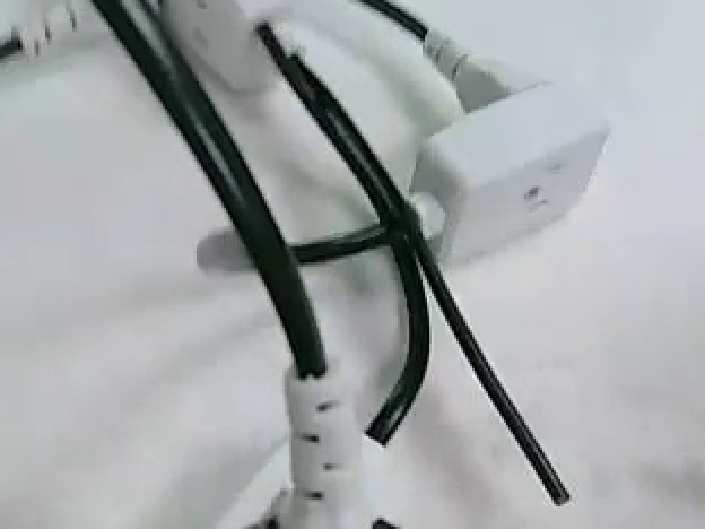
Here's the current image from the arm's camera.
the white plug @ 315,489 z-depth: 12cm
the white outlet block @ 511,172 z-depth: 25cm
point 498,222 z-depth: 26cm
